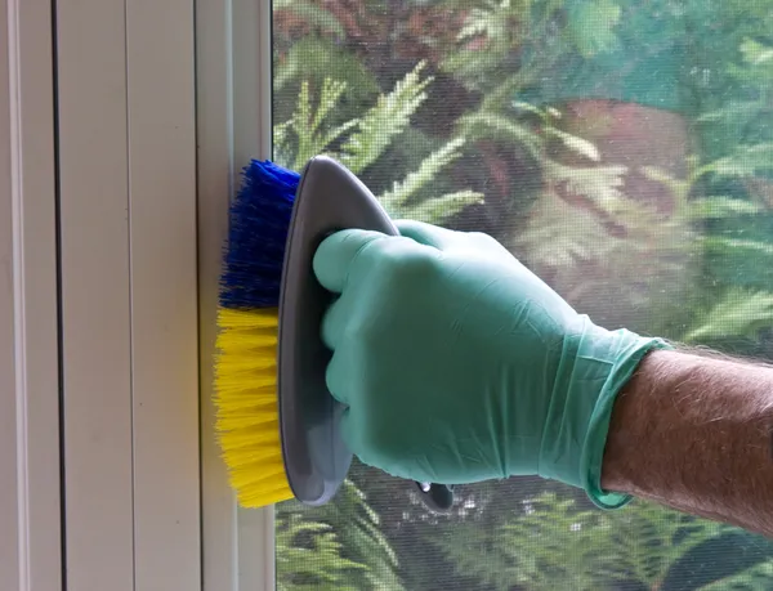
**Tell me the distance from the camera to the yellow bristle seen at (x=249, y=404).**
519mm

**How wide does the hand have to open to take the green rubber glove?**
97mm

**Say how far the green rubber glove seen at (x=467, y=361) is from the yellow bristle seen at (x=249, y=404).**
107mm

